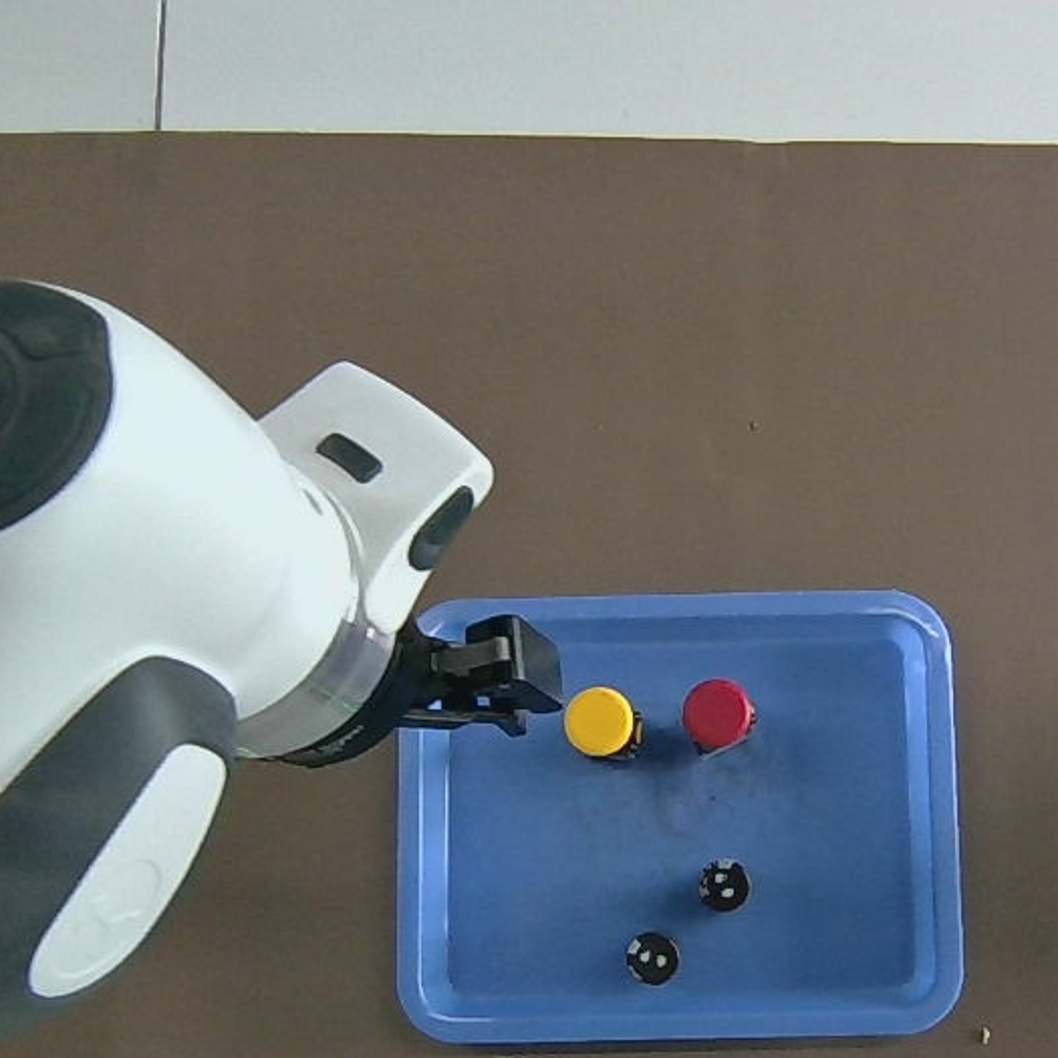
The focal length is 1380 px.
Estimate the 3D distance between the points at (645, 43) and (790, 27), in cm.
9.7
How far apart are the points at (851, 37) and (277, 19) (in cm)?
38.1
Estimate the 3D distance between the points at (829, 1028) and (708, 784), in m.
0.163
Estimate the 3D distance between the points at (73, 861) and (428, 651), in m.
0.205
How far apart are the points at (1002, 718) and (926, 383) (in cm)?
22.0
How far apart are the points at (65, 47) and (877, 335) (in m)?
0.570
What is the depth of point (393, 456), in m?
0.436
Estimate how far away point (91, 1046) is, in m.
0.831
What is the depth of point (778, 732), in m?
0.854
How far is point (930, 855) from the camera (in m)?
0.826
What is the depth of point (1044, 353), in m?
0.885
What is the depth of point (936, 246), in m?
0.888
